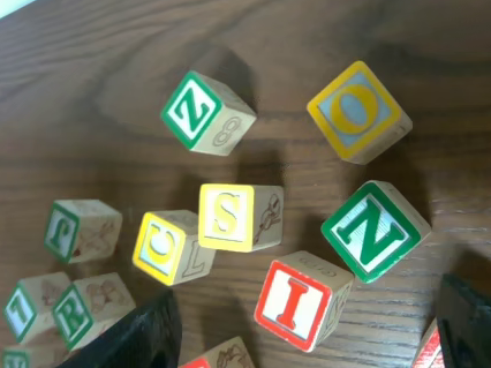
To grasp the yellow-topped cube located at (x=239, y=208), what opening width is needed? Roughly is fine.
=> 4cm
